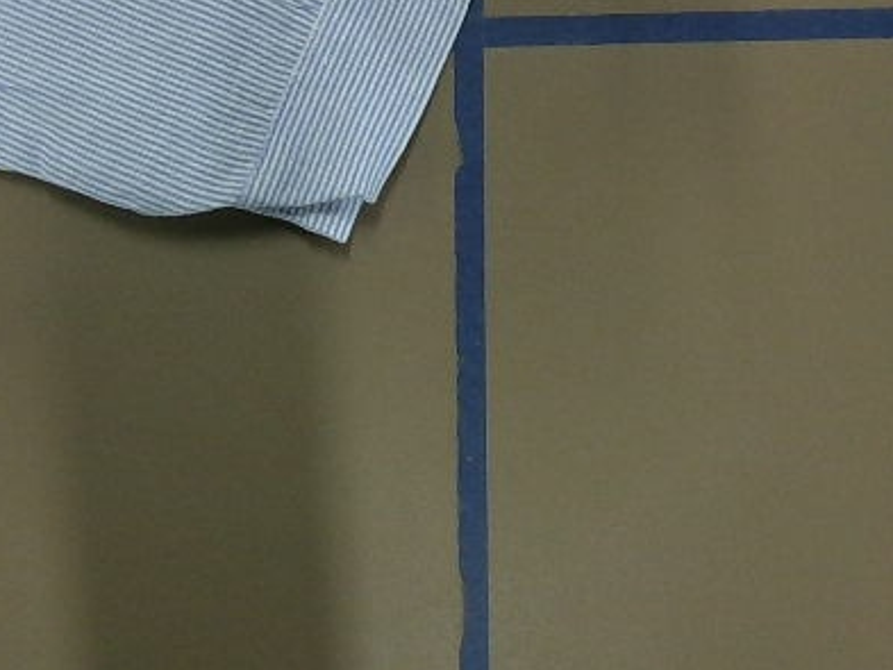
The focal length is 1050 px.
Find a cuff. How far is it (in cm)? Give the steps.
Pixel: (360, 89)
Edges: (300, 59), (421, 111)
Span in pixels = √((421 − 300)² + (111 − 59)²) = 132 px
Real span ≈ 4.3 cm
Distance = focal length × real span / span in pixels = 1050 × 4.3 / 132 = 34.2 cm
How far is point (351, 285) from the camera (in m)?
0.352
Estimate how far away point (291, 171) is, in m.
0.340
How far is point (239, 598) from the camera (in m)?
0.353
